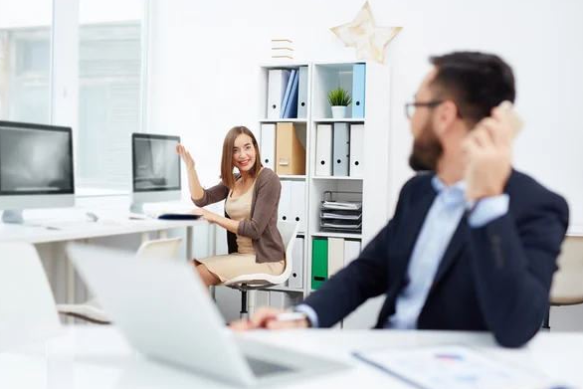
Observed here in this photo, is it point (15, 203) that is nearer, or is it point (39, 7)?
point (15, 203)

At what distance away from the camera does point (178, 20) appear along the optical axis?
532 centimetres

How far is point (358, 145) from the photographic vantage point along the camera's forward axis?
14.9ft

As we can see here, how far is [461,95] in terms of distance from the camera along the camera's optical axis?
61.1 inches

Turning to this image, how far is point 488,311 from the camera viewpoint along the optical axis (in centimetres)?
128

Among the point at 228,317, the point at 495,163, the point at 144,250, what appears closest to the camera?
the point at 495,163

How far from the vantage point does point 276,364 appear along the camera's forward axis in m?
1.12

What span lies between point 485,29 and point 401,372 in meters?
3.88

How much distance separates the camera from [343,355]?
1.20 m

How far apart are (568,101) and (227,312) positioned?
8.70 ft

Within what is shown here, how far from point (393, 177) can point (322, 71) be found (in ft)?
2.82

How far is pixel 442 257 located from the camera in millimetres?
1494

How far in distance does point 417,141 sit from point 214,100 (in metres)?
3.76

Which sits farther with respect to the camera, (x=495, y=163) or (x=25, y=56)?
(x=25, y=56)

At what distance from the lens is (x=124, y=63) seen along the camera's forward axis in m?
5.07

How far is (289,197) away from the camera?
469 cm

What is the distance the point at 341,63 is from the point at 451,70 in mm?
3034

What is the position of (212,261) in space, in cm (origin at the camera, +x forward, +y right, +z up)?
(398, -45, -38)

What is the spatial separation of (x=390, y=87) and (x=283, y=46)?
81 centimetres

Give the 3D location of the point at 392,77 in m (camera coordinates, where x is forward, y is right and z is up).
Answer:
(4.73, 0.68, 0.79)

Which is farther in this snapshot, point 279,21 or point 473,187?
point 279,21

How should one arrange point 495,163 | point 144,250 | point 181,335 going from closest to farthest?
point 181,335
point 495,163
point 144,250

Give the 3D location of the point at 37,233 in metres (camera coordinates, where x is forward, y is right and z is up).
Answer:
(3.00, -1.09, -0.17)
